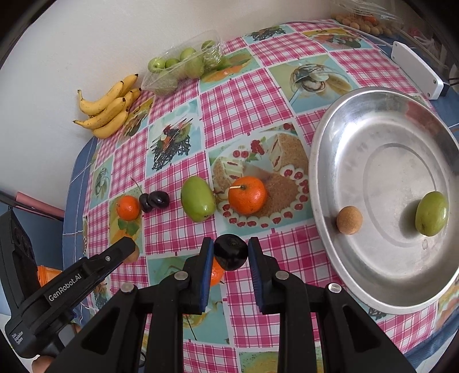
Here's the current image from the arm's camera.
Q: If I flick the metal tray at pixel (370, 169) sideways toward whichever left-or-right border of the image is closest, does it go left or right?
A: right
Q: Is it true that the part of the metal tray at pixel (370, 169) is anywhere but the right half of the image?
A: no
